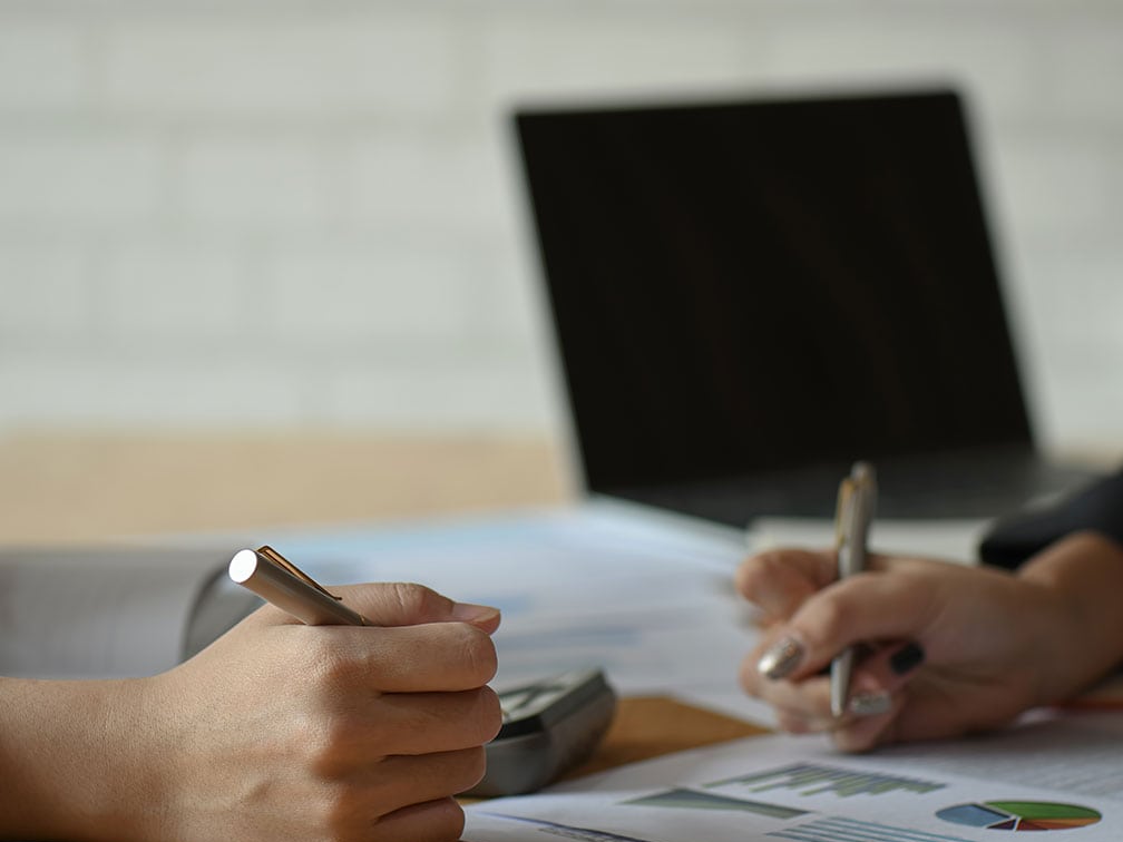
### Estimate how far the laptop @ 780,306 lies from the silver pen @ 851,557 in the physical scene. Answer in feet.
2.0 feet.

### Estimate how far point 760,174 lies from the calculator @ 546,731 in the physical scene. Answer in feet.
2.6 feet.

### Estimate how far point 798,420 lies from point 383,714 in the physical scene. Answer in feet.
2.5 feet.

